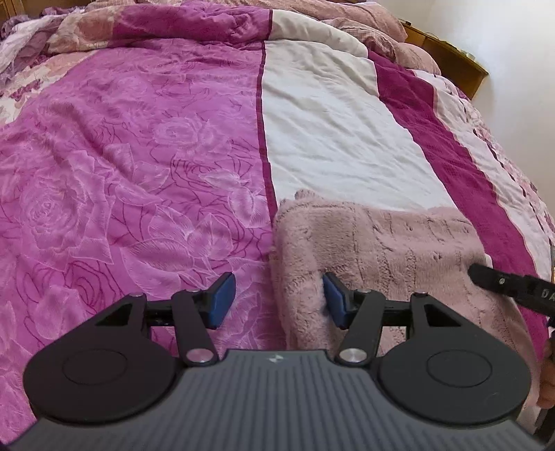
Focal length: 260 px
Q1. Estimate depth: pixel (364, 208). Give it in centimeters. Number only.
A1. 19.3

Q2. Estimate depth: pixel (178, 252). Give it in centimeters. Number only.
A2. 17.8

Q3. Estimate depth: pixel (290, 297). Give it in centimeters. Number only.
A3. 13.4

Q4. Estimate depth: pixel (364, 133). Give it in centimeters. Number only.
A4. 36.6

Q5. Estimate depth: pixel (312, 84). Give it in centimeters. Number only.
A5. 45.8

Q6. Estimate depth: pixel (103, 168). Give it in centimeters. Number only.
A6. 20.5

